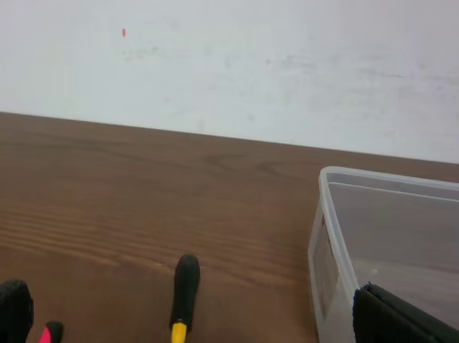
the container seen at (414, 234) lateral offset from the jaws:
Right: 0.221 meters
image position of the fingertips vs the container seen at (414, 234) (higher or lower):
Lower
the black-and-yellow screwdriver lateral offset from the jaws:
Left: 0.006 meters
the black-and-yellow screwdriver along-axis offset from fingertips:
0.180 meters
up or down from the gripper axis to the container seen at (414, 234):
Down
